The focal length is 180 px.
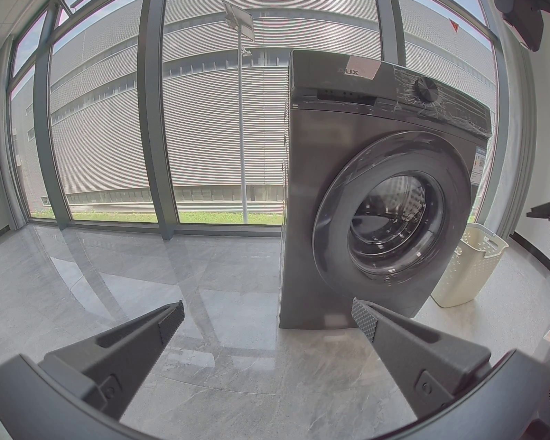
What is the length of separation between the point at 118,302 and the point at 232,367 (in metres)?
0.637

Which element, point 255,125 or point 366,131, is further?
point 255,125

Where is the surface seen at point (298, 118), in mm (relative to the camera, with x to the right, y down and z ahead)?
(47, -193, 310)

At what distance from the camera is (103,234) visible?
116.1cm

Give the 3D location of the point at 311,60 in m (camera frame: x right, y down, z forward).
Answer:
(0.072, -0.294, 0.258)

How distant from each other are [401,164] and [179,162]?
1213mm

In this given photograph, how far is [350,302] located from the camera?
1.787 feet

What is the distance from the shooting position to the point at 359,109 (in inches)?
11.60

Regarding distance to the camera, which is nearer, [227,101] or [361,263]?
[361,263]

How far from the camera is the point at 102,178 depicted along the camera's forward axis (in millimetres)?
1075

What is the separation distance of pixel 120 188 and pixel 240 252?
1.116 meters

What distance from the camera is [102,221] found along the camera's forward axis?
1.253 meters

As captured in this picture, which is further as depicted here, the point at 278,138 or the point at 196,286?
the point at 278,138

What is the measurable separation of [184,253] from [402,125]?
1.193 metres

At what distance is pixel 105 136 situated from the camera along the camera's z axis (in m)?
0.922

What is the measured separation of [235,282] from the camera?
2.806 ft

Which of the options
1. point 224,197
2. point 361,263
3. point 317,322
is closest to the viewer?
point 361,263

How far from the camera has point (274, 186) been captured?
1.167m

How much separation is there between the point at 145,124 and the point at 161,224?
2.161ft

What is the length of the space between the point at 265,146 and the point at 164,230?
0.895m

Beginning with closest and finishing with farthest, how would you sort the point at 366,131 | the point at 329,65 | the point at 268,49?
the point at 329,65 → the point at 366,131 → the point at 268,49

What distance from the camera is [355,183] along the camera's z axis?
14.52 inches

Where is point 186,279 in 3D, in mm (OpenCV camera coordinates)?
(-454, 313, 843)
